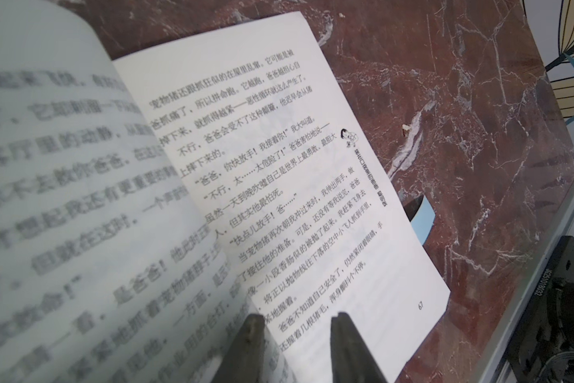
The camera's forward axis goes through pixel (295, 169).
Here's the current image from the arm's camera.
Q1. Along the camera's axes (x right, y down, z forward), how many m is the small blue sticky note from the gripper's fingertips in x, in y, and in z? Make each value positive if it lies on that axis's positive side of the fingertips.
A1. (0.105, -0.013, 0.126)

Q2. Using the camera's axis convention (x right, y down, z forward), give the vector in m that goes from the gripper's fingertips to the printed page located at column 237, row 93.
A2. (-0.032, -0.091, 0.052)

Q3. From the gripper camera's point of view, where exactly is the book? Please answer with x, y, z in m using the axes x right, y down, z forward.
A3. (-0.046, -0.012, 0.132)

